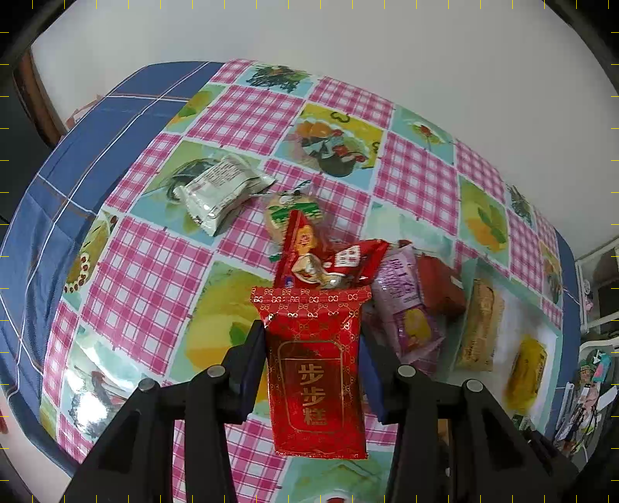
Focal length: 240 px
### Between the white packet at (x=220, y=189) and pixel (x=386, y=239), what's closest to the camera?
the white packet at (x=220, y=189)

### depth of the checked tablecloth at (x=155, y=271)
7.5 inches

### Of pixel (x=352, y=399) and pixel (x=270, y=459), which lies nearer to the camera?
pixel (x=352, y=399)

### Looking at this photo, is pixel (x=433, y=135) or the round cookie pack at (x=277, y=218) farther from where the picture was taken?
pixel (x=433, y=135)

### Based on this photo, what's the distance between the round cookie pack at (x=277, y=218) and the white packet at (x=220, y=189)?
2.5 inches

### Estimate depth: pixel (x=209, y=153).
9.4 inches

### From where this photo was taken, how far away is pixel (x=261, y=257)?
8.3 inches

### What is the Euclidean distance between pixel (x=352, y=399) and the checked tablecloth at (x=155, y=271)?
7.7 inches

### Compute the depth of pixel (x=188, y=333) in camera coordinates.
7.1 inches

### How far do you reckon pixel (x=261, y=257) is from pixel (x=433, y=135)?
13.0 inches

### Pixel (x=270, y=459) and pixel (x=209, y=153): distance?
12.6 inches

